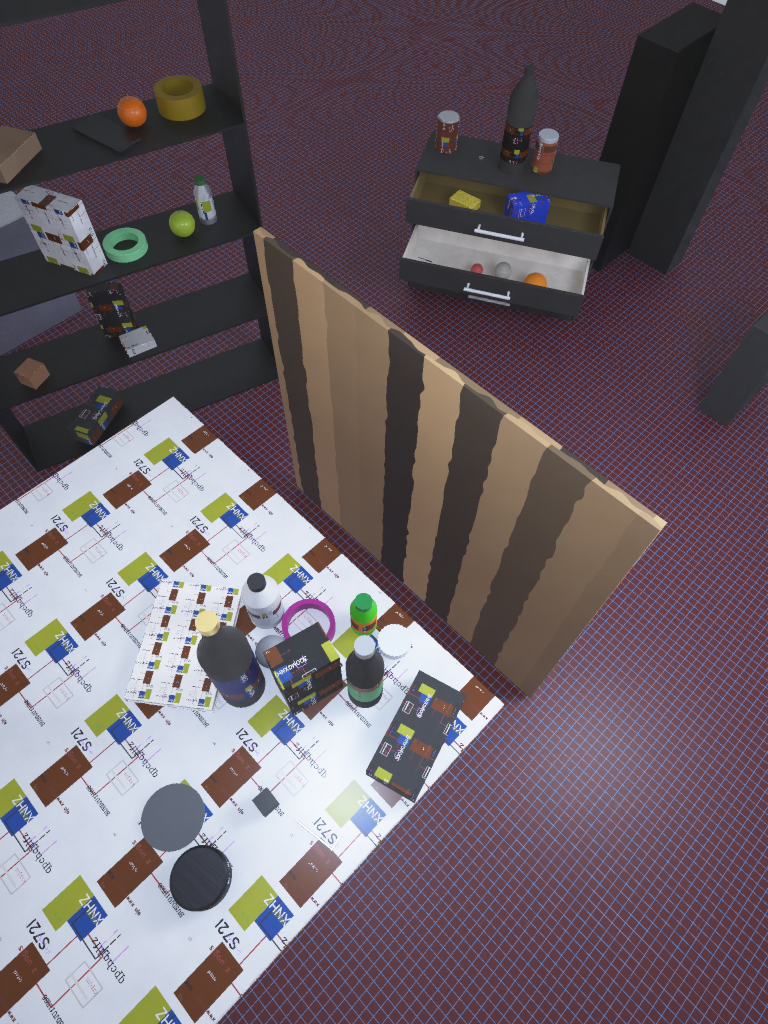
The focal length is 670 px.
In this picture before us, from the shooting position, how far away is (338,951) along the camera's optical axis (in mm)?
1527

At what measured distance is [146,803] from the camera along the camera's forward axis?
3.423ft

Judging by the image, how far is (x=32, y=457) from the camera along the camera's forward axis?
2169 mm

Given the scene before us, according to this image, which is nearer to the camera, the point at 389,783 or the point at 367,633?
the point at 389,783

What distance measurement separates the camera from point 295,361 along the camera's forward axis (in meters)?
1.582

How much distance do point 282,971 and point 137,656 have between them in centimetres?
88.6

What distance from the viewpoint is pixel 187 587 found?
121.5 cm

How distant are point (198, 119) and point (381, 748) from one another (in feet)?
4.974

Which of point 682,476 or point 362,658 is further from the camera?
point 682,476

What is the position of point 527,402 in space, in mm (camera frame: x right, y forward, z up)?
(507, 2359, 387)

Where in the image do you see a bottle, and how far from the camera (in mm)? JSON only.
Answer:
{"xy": [363, 614], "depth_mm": 1123}

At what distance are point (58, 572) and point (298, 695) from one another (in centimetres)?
54.2

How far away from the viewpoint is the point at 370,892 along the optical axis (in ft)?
5.209

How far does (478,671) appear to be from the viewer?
1.864 metres

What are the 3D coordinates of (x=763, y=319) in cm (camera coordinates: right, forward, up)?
(115.1, 202.6, 58.4)

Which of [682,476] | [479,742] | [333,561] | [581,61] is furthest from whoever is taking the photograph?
[581,61]

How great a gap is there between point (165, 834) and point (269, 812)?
160 mm

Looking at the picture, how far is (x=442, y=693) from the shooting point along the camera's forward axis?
3.616 feet
